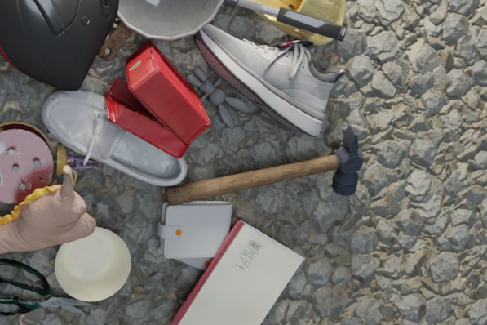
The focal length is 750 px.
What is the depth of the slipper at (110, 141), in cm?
114.3
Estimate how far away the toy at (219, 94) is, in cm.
118.0
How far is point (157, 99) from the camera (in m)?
1.04
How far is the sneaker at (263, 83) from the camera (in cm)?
116.0
